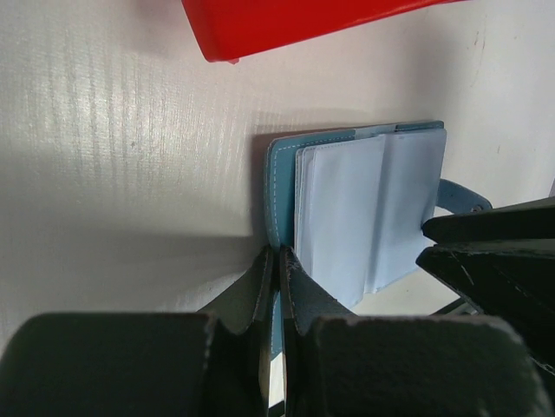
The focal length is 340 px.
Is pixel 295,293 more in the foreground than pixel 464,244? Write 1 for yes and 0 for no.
1
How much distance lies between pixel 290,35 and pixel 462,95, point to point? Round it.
Approximately 18 centimeters.
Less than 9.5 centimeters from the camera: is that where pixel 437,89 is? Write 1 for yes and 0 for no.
0
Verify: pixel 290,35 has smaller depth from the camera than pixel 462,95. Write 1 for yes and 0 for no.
1
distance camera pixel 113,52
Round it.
Approximately 8 centimeters.
